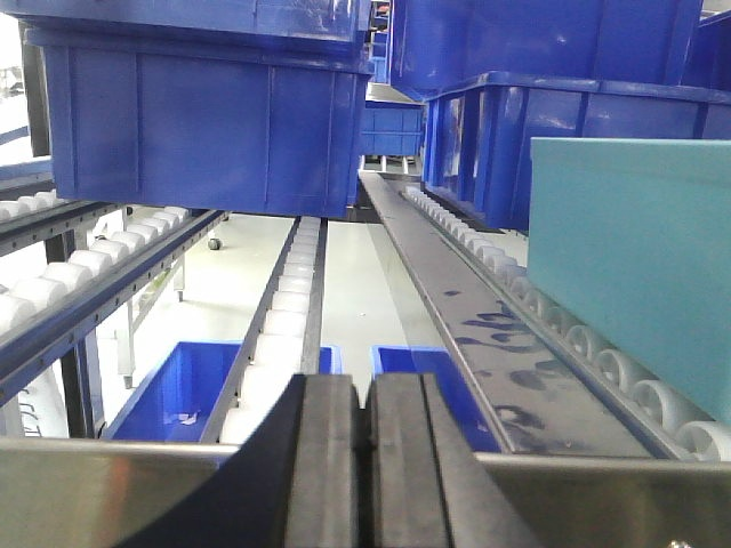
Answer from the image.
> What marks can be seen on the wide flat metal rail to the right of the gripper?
It has dark, irregular blotches on its surface.
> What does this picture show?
Dark gripper fingers point toward metal rails lined with white rollers, with blue plastic bins stacked above and more on the pale floor below.
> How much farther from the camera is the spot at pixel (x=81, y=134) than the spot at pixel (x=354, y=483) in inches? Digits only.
19.8
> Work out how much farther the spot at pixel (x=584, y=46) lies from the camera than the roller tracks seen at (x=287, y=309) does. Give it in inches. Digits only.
14.5
